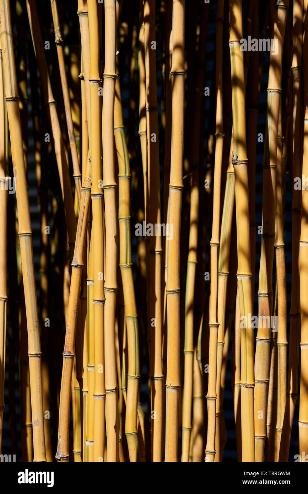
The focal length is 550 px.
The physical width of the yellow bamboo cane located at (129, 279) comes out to 0.02 m.
